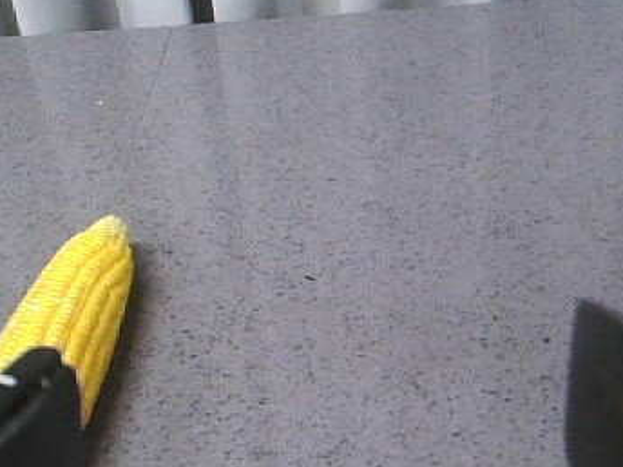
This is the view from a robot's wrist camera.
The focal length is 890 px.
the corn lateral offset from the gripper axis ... Left 11.3 cm.
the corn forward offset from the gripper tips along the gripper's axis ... 26.0 cm.
